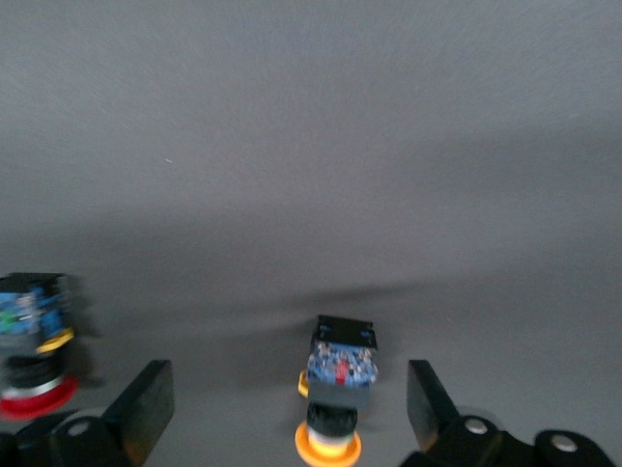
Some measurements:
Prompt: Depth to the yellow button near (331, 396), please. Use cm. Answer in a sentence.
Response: In this image, the depth of the yellow button near (331, 396) is roughly 21.4 cm.

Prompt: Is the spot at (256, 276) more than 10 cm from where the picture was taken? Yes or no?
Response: yes

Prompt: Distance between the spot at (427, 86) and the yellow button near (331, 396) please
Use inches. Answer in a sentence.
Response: From the spot at (427, 86) to the yellow button near (331, 396) it is 6.5 in.

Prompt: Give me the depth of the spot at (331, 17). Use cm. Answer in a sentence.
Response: Looking through the camera, the spot at (331, 17) is about 18.6 cm away.

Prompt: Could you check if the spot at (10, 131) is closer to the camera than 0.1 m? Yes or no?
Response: no

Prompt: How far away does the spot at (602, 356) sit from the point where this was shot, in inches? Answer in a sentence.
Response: Measured from the camera, the spot at (602, 356) is 9.0 in away.

